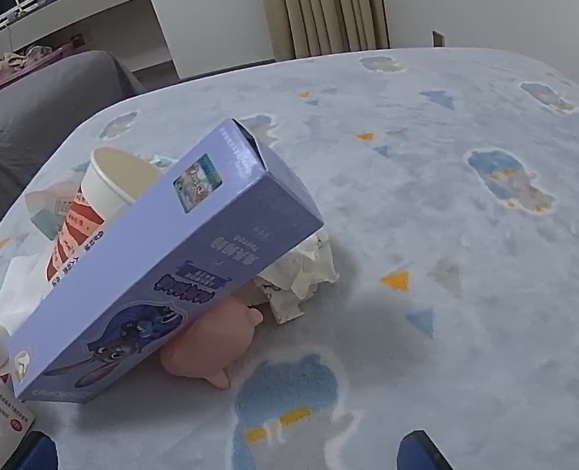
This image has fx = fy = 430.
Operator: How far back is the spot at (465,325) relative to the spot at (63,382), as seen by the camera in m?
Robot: ~0.031 m.
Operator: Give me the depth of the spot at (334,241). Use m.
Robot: ~0.252 m.
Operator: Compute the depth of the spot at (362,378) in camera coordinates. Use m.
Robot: ~0.177 m.
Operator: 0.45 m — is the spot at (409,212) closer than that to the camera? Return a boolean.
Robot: True
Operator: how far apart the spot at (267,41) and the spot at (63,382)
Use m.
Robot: ~2.090 m.
